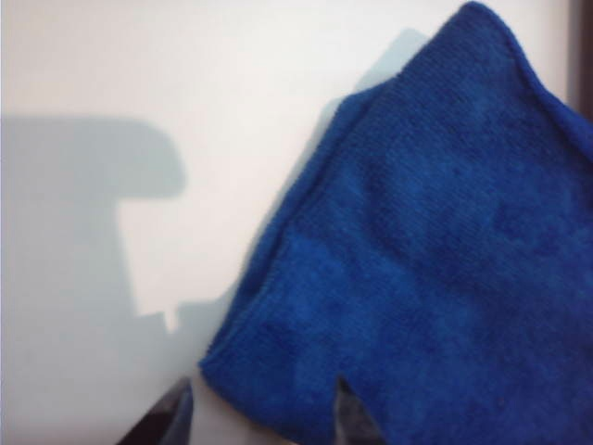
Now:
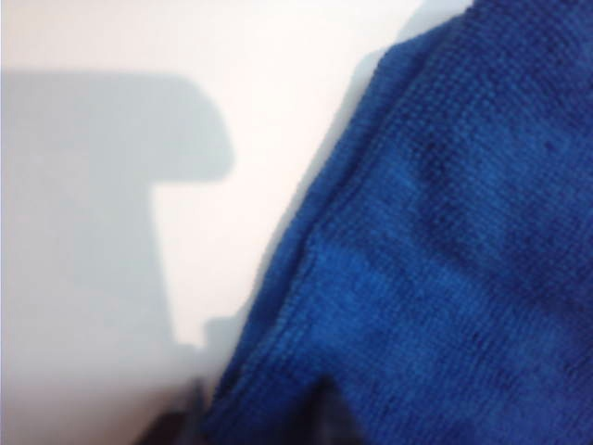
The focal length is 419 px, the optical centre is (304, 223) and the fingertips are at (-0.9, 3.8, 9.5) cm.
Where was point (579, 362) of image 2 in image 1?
[486, 334]
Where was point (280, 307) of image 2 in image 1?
[263, 279]
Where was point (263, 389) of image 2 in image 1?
[249, 336]
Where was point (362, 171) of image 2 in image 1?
[324, 182]
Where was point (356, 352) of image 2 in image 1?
[320, 317]
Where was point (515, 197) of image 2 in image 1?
[432, 205]
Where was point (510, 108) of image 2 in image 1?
[425, 143]
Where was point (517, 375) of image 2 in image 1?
[439, 342]
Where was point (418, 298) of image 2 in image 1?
[365, 280]
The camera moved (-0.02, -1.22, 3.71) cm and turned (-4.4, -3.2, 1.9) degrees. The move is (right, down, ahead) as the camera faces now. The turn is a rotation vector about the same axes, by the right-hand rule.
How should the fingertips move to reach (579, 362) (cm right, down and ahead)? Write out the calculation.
Same point in image 1: (486, 334)
Lens distortion: small
Without the rotation = (486, 334) rotated by (4.4, 3.2, -1.9) degrees = (514, 296)
Parallax in y = 296 - 362 = -66 px
Pixels from centre = 296 - 223 = 73 px
Depth = (focal length * move down - pixels from centre * move ahead) / parallax = (419 * (-1.22) - 73 * 3.71) / (-66) = (-511.18 - 270.83) / (-66) = -782.01 / (-66) = 11.8 cm
Right of the camera = (x - centre x) * depth / focal length = (579 - 304) * 11.8 / 419 = 7.7 cm
Down from the camera = (y - centre y) * depth / focal length = (362 - 223) * 11.8 / 419 = 3.9 cm
From the fingertips = (right, down, depth) - fingertips = (7.7, 3.9, 11.8) - (-0.9, 3.8, 9.5) = (8.6, 0.1, 2.3) cm
Between the fingers? no
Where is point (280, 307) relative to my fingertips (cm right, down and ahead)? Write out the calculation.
Same point in image 1: (263, 279)
Lens distortion: small
Without the rotation = (263, 279) rotated by (4.4, 3.2, -1.9) degrees = (288, 247)
Parallax in y = 247 - 307 = -60 px
Pixels from centre = 247 - 223 = 24 px
Depth = (focal length * move down - pixels from centre * move ahead) / parallax = (419 * (-1.22) - 24 * 3.71) / (-60) = (-511.18 - 89.04) / (-60) = -600.22 / (-60) = 10.0 cm
Right of the camera = (x - centre x) * depth / focal length = (280 - 304) * 10.0 / 419 = -0.6 cm
Down from the camera = (y - centre y) * depth / focal length = (307 - 223) * 10.0 / 419 = 2.0 cm
From the fingertips = (right, down, depth) - fingertips = (-0.6, 2.0, 10.0) - (-0.9, 3.8, 9.5) = (0.3, -1.8, 0.5) cm
Between the fingers? maybe
